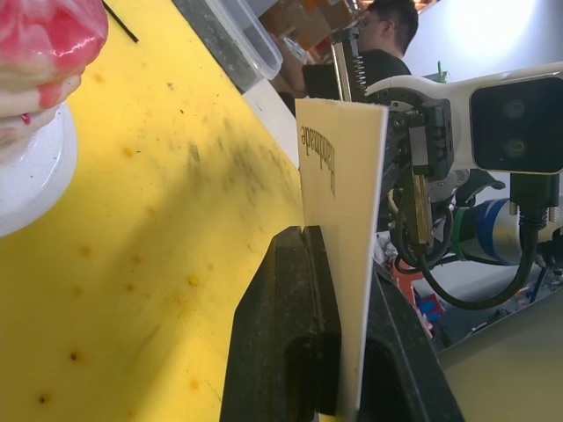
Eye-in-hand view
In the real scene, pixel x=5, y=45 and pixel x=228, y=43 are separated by 36.2 centimetres, point to point.
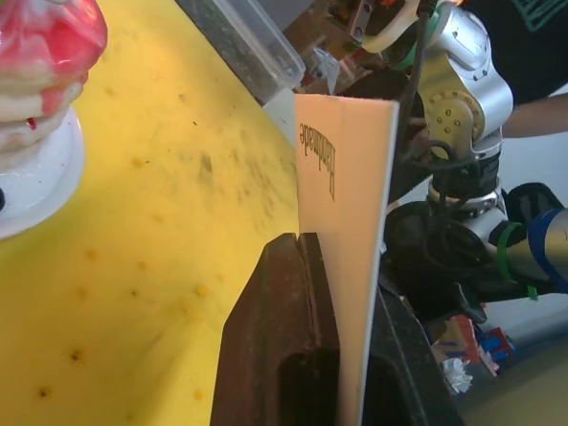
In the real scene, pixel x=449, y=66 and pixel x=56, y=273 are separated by 30.8 centimetres, point to point.
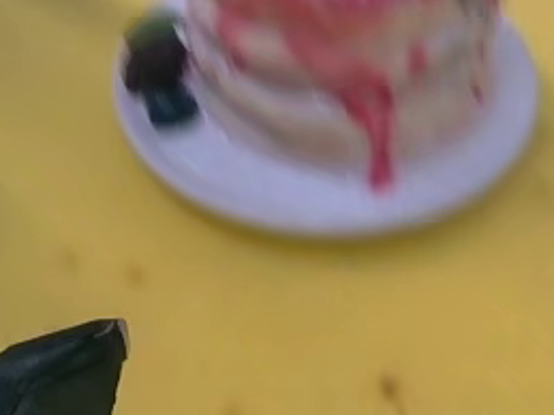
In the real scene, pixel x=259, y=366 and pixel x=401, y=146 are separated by 6.7 centimetres, point to point.
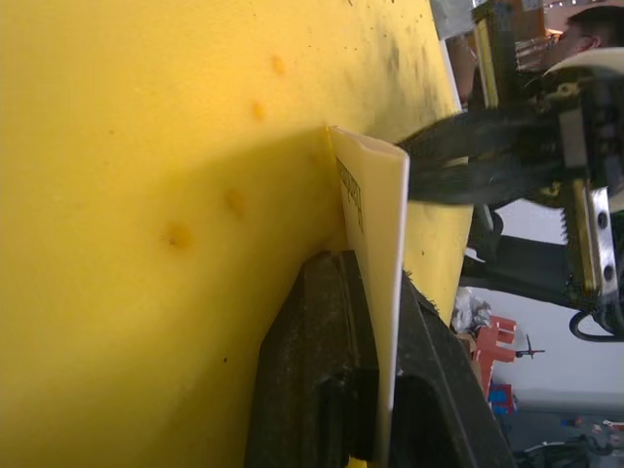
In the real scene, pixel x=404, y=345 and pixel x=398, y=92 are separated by 15.9 centimetres, point to point.
